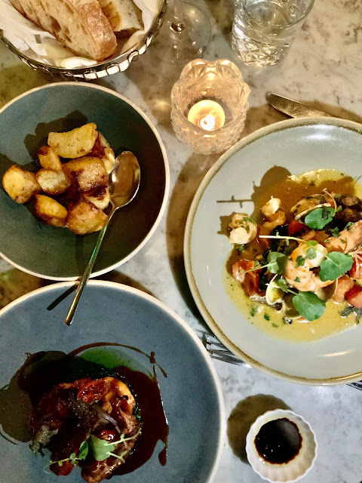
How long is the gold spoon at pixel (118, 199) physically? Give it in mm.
Somewhere around 178 mm.
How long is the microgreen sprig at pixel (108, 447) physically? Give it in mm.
Somewhere around 49 mm.
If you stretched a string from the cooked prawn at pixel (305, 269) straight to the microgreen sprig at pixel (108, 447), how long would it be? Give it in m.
About 0.255 m, straight-line.
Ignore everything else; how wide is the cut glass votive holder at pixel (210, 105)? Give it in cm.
The cut glass votive holder at pixel (210, 105): about 7.7 cm.
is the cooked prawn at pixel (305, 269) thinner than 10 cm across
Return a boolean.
true
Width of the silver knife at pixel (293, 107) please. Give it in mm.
I'd estimate 17 mm.
